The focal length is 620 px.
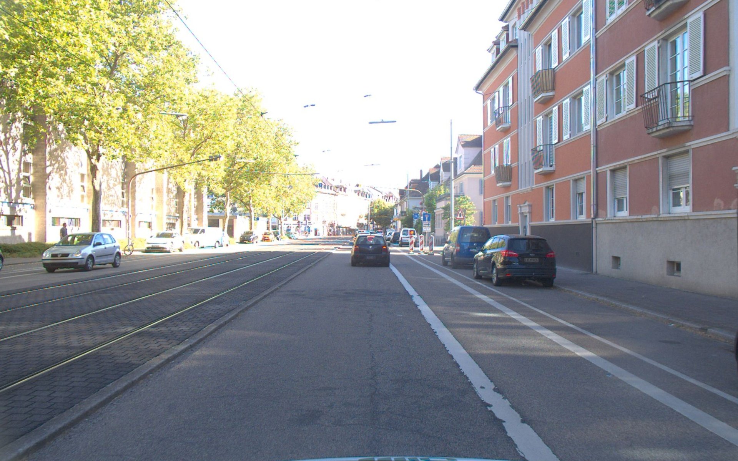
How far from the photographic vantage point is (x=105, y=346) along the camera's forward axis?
7559 millimetres

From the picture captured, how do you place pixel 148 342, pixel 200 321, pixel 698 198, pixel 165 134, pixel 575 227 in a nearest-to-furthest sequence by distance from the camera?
pixel 148 342 → pixel 200 321 → pixel 698 198 → pixel 575 227 → pixel 165 134

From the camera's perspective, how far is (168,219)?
64613 millimetres

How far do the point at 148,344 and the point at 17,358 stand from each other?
1.46 metres

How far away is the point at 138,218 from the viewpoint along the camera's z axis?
177 feet

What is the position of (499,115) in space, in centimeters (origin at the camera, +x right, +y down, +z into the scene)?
(755, -639, 3755)

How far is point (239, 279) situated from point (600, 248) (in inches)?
487

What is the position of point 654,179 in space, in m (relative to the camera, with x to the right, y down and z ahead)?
(7.99, -1.29, 17.80)

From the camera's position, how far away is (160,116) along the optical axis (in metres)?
42.2

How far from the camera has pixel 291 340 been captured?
8722 millimetres

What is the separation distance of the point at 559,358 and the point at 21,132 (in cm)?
3783

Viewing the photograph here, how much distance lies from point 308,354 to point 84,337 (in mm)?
2972

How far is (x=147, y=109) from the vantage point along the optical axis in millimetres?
41992

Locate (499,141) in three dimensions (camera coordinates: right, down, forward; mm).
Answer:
(7587, -4972, 37781)

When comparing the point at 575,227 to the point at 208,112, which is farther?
the point at 208,112

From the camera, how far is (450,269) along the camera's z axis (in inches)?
1049

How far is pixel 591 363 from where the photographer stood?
754 cm

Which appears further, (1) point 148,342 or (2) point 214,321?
(2) point 214,321

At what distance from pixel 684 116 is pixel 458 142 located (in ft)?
176

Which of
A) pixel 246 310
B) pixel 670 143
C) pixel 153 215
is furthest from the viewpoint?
pixel 153 215

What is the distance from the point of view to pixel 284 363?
23.6 ft

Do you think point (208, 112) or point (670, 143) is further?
point (208, 112)

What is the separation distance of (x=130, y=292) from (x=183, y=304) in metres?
2.91
